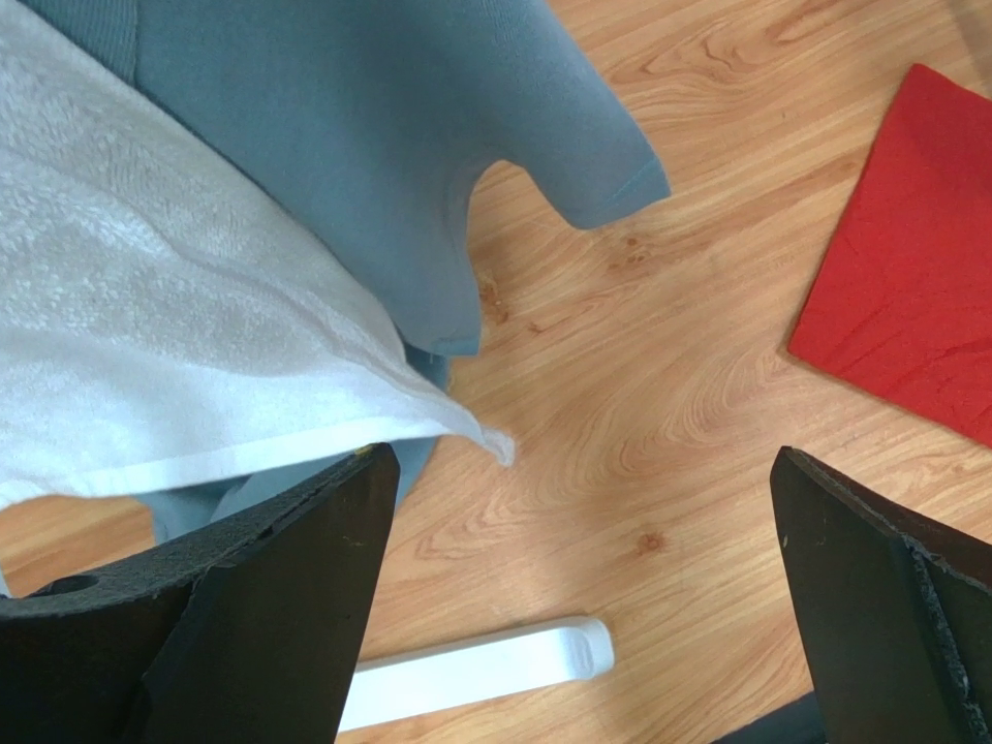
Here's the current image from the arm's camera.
Q1. Relative to the gripper, how far over to the left or right is the white bar at x=475, y=670 (centimetres)? Just the number. Count right as positive.
A1. -6.0

Q2. How far are the tips of the gripper jaws from the blue-grey garment at x=367, y=140 (centimetres)? Just the number.
A2. 10.8

Q3. Given the gripper's current pointing direction, how far ahead of the fingertips is the white bar at x=475, y=670 (centimetres)? Just the number.
A3. 2.9

